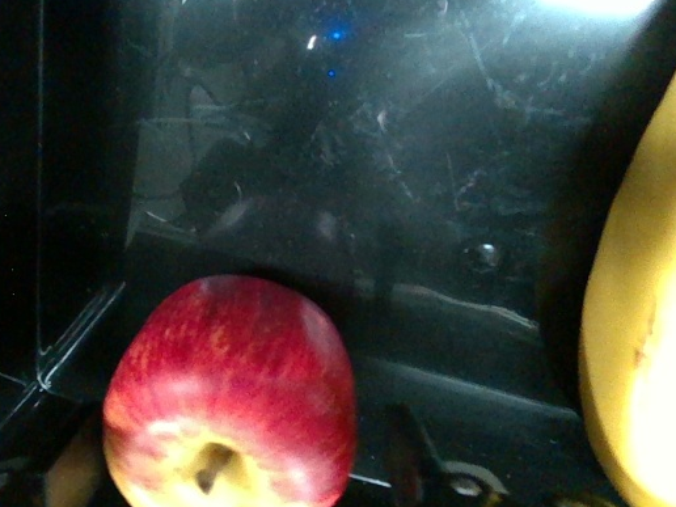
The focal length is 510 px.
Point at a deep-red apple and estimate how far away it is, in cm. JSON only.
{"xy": [231, 412], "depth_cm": 12.0}
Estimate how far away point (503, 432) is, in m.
0.19
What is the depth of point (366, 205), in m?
0.16
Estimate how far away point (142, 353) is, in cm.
13.5
